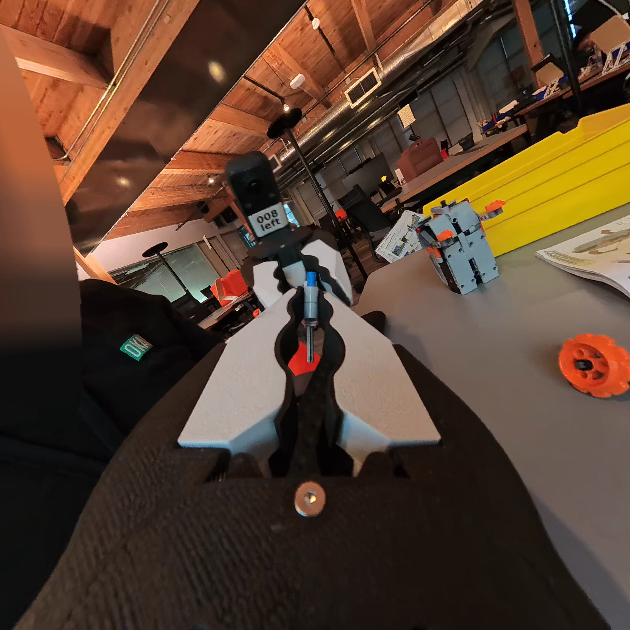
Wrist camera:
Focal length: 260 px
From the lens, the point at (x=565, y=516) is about 13.4 centimetres away.
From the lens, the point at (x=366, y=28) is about 422.5 centimetres away.
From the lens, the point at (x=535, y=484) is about 15.2 centimetres away.
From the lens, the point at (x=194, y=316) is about 331.0 centimetres away.
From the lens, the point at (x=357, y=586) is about 4.0 centimetres away.
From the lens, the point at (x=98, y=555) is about 4.6 centimetres away.
